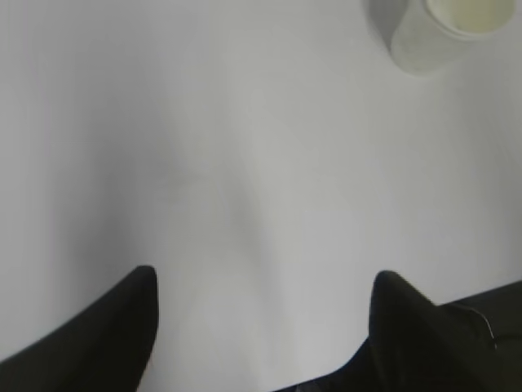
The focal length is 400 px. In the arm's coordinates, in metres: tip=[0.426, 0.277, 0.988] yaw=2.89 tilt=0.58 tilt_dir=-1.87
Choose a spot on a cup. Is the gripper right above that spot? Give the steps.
Cup: pixel (444, 28)
Going straight down, the gripper lands at: (256, 276)
Offset right in the picture ≈ 0.131 m
Offset up in the picture ≈ 0.176 m
Picture right, in the arm's axes = (cos(yaw), sin(yaw)) = (cos(2.89), sin(2.89)) = (-0.969, 0.249)
Picture up, in the arm's axes = (-sin(yaw), cos(yaw)) = (-0.249, -0.969)
Move = offset right × picture right + offset up × picture up = 0.131 × (-0.969, 0.249) + 0.176 × (-0.249, -0.969) = (-0.171, -0.138) m
Target = tip + move = (0.426, 0.277) + (-0.171, -0.138) = (0.255, 0.139) m
Length of the move = √((-0.171)² + (-0.138)²) = 0.220 m
Lined up (within 0.02 m)? 0.220 ≥ 0.02, so no
